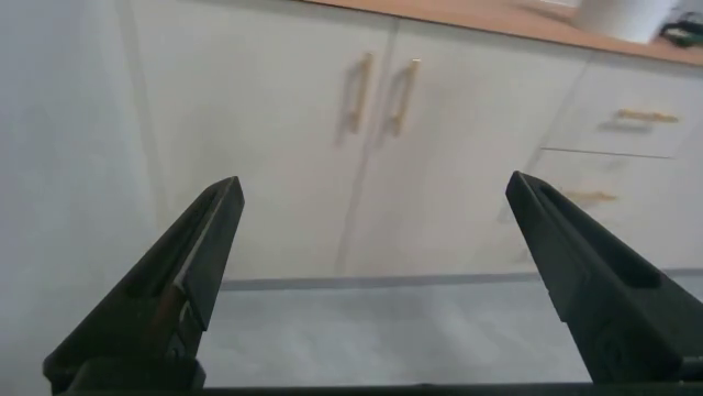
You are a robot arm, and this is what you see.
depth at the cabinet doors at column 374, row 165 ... 74 cm.
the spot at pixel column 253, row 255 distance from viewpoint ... 84 cm.
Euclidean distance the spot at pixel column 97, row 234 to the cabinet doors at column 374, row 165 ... 50 cm.
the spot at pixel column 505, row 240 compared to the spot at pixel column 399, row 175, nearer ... The spot at pixel column 399, row 175.
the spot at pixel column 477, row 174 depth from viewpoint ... 81 cm.
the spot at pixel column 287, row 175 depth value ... 72 cm.
